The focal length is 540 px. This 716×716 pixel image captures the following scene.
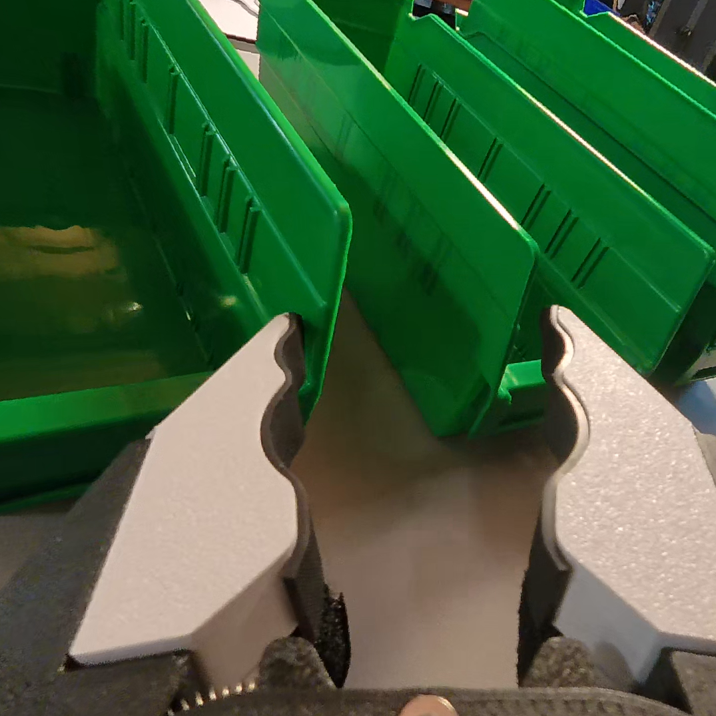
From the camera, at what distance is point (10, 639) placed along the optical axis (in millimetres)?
67

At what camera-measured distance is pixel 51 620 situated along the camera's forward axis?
0.069m

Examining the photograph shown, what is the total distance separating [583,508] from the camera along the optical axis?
0.240ft

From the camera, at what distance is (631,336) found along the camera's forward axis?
0.227 metres

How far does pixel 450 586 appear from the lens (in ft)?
0.600

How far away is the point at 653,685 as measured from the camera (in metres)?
0.057

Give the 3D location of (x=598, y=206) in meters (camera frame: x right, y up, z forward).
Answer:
(0.114, 0.070, 0.237)

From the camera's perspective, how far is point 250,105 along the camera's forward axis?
170 mm

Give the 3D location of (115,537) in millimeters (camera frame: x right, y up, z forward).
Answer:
(-32, -25, 78)

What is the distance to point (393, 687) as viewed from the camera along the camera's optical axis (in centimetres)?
15.6

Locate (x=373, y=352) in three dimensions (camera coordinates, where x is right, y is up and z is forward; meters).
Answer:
(0.011, 0.003, 0.257)

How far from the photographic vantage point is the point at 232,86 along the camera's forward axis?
0.179 meters
